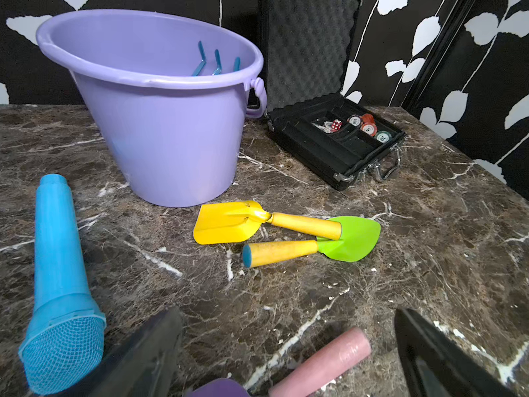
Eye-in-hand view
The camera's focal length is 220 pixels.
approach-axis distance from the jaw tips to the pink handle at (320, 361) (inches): 2.1
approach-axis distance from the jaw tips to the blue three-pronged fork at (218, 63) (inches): 12.4
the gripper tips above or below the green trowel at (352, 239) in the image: below
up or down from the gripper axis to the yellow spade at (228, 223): down
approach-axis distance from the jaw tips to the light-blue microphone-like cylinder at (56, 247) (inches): 3.6
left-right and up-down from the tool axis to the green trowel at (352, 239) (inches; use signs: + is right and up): [3.8, -4.5]
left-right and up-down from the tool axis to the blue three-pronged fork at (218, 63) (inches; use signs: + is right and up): [-3.9, 3.9]
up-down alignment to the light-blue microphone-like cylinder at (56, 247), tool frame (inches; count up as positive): -1.6
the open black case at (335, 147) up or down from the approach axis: down
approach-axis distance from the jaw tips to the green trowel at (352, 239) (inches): 7.8
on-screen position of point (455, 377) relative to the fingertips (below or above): below
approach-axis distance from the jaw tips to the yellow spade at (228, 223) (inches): 6.9
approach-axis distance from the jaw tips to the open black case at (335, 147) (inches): 15.8
